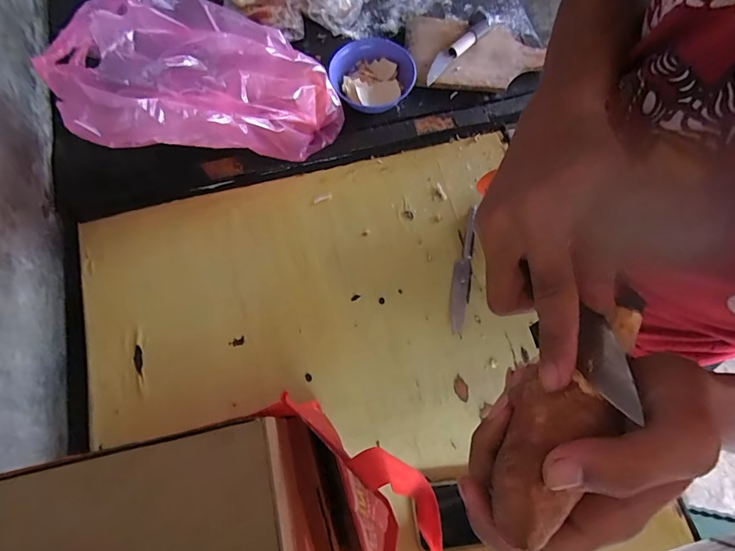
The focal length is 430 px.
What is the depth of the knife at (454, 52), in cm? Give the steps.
Edges: (490, 18), (426, 83)
Real span parallel to the image plane ≈ 16.8 cm
Span in pixels = √((490 - 426)² + (83 - 18)²) = 91 px
Depth = focal length × real span / span in pixels = 430 × 16.8 / 91 = 79.4 cm
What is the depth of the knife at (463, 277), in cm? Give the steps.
Edges: (471, 208), (455, 334)
Real span parallel to the image plane ≈ 20.1 cm
Span in pixels = √((471 - 455)² + (334 - 208)²) = 127 px
Depth = focal length × real span / span in pixels = 430 × 20.1 / 127 = 68.1 cm
